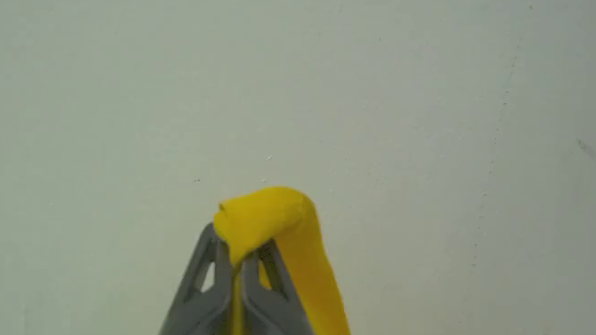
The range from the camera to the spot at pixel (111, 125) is 15 centimeters.
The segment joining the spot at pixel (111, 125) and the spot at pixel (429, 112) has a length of 12 centimeters.
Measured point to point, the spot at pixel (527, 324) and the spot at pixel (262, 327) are 17 centimeters apart.
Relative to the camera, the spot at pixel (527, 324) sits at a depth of 20 centimeters.
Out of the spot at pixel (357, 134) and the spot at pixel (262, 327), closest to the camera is the spot at pixel (262, 327).
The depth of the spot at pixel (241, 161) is 16 centimeters.
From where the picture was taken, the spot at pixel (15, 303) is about 15 centimeters away.
